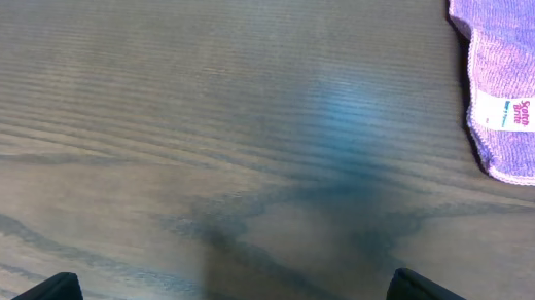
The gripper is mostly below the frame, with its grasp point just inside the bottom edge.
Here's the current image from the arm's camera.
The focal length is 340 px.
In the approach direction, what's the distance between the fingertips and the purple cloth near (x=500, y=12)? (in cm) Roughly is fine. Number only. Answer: 20
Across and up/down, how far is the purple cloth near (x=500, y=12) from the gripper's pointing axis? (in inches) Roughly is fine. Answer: right by 8, up by 3
